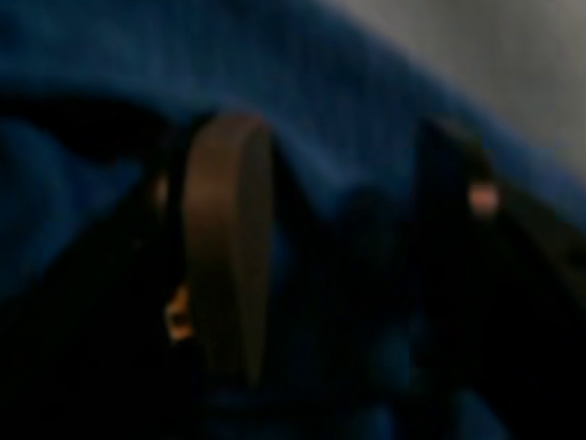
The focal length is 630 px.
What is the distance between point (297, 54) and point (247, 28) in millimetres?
12

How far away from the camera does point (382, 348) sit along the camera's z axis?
118mm

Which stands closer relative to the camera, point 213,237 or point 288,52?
point 213,237

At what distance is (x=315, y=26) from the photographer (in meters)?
0.128

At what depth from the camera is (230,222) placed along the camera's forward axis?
8.9cm

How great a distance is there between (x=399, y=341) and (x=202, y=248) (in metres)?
0.048

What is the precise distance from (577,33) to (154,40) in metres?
0.089

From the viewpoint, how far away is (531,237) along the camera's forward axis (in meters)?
0.082

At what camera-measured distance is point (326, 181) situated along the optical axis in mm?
118

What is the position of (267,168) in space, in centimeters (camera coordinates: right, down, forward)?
(-0.4, -0.9, 11.3)

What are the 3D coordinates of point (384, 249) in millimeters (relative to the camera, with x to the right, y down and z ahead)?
(17, 5, 117)

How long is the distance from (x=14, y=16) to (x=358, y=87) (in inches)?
2.77

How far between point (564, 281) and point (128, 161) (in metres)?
0.082

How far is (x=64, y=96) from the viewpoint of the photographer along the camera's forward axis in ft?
0.410

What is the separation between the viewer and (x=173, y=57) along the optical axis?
0.130 metres

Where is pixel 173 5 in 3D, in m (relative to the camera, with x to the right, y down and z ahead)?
(-0.024, -0.044, 0.130)

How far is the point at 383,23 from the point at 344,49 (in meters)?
0.010

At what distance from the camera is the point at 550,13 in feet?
0.419

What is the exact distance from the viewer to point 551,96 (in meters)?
0.129
